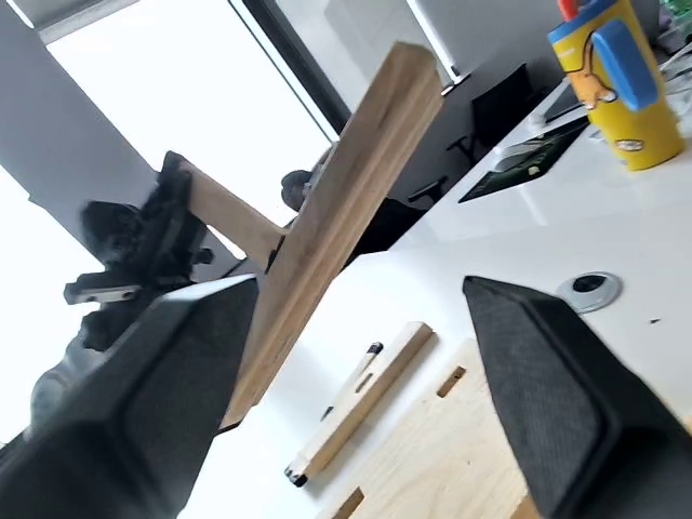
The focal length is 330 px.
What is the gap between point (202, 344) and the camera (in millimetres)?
68

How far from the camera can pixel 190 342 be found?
64 mm

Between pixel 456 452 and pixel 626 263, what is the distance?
242 mm

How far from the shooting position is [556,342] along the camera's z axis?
60mm

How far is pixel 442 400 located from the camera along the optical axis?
0.28 meters

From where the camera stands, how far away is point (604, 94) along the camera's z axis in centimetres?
39.5

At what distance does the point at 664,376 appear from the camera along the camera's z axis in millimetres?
208

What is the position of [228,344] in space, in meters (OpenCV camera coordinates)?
(-0.029, 0.016, 0.079)

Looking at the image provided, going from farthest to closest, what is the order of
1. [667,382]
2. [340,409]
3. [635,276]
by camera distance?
[340,409], [635,276], [667,382]

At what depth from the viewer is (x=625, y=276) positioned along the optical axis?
0.975ft

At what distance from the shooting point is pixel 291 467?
14.02 inches

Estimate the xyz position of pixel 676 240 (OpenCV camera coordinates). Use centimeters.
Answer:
(29.2, -3.2, 29.1)

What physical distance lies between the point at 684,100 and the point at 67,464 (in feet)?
2.55

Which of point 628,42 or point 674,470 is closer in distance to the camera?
point 674,470

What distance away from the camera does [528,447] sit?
0.225 ft

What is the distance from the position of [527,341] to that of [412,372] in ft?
1.08

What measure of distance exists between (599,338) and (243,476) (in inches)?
19.36

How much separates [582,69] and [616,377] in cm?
49.4

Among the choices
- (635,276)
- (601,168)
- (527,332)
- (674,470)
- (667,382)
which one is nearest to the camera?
(674,470)

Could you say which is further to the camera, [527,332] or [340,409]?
[340,409]

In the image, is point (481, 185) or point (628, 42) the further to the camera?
point (481, 185)

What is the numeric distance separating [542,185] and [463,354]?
430 mm

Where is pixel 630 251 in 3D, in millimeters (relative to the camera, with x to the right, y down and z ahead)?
(272, -25, 318)
